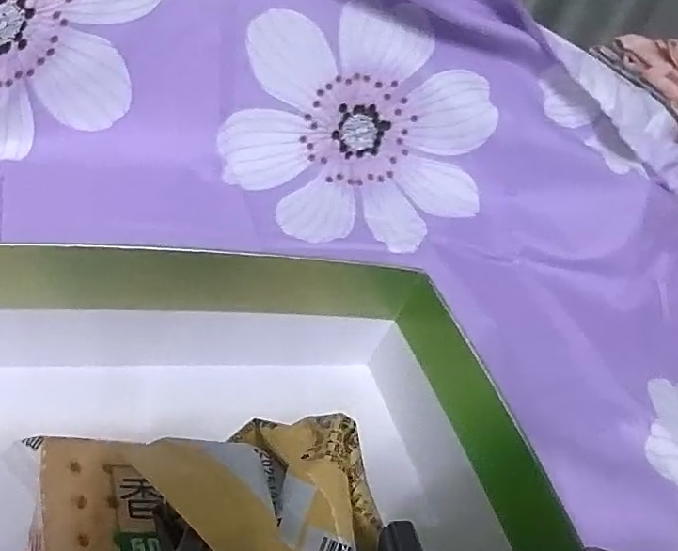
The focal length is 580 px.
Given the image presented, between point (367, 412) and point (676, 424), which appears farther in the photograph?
point (676, 424)

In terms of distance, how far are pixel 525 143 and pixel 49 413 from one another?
45.1 cm

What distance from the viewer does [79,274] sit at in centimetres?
21.3

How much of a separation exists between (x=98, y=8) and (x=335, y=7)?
186 mm

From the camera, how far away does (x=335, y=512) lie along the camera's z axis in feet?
0.37

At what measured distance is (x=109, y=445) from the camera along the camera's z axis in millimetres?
149

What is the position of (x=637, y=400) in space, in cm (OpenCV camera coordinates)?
(23.3, 8.7, 40.1)

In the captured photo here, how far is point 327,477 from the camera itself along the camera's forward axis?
0.383 feet

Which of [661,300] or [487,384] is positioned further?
[661,300]

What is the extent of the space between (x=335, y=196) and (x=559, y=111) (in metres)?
0.25

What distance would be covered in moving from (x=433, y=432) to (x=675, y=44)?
26.68 inches

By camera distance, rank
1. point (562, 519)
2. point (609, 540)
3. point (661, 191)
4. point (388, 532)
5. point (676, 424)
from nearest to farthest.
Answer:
point (388, 532) < point (562, 519) < point (609, 540) < point (676, 424) < point (661, 191)

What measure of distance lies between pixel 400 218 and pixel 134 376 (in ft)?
0.89

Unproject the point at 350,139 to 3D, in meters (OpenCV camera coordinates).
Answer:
(0.010, -0.114, 0.477)

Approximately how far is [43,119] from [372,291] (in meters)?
0.29

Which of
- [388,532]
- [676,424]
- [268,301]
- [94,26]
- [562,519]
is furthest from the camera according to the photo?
[676,424]

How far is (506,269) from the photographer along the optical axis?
1.532 ft

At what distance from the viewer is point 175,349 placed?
26.0 centimetres

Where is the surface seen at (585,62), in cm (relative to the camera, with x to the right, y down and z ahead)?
(24.3, -22.2, 51.7)

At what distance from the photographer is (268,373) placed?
11.22 inches

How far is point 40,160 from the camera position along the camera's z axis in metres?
0.39

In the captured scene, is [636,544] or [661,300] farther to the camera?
[661,300]

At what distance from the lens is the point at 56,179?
366 mm
